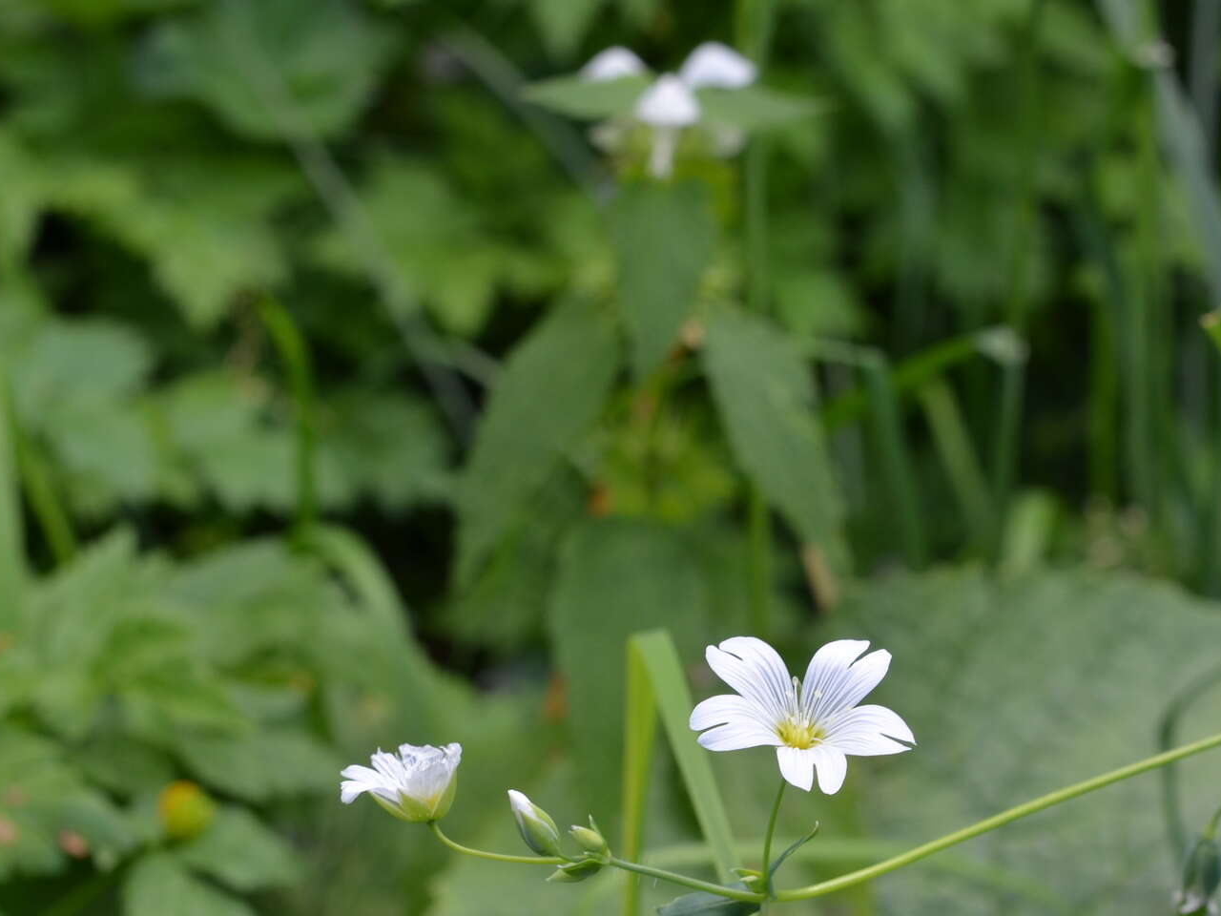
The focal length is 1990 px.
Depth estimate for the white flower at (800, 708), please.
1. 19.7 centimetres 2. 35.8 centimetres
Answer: 1
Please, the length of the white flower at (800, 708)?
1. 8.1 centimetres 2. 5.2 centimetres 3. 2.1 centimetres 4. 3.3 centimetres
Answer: 3
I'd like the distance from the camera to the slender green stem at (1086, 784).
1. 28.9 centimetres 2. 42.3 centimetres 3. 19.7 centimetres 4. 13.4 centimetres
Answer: 3
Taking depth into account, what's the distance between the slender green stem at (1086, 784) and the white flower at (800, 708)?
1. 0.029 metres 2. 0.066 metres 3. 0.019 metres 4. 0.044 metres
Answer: 1
